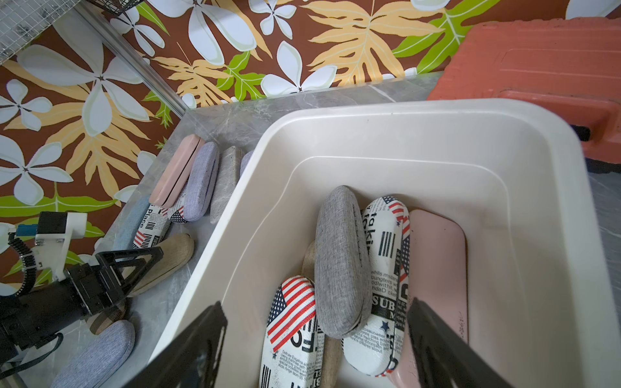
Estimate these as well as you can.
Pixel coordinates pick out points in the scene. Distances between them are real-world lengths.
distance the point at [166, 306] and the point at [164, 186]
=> 20.9 cm
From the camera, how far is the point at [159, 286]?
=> 41.7 cm
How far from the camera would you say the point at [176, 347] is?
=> 7.2 cm
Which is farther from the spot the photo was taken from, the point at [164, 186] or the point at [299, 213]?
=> The point at [164, 186]
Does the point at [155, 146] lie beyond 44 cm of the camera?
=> Yes
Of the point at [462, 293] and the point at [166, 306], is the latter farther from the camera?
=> Yes
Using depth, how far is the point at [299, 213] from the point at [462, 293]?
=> 19.0 cm
